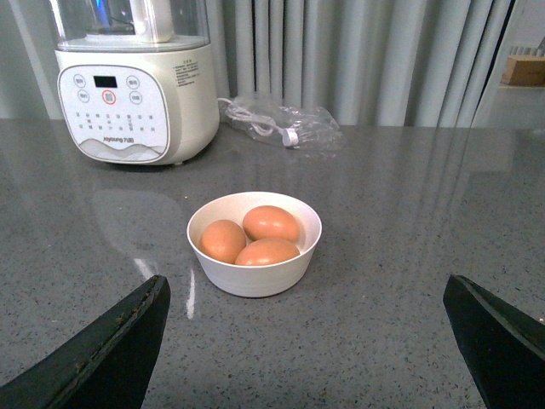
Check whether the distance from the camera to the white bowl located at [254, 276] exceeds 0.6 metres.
no

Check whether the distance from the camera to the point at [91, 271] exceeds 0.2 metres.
yes

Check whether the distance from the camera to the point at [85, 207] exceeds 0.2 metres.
yes

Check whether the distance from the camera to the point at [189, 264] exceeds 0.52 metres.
no

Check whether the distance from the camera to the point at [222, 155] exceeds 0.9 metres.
no

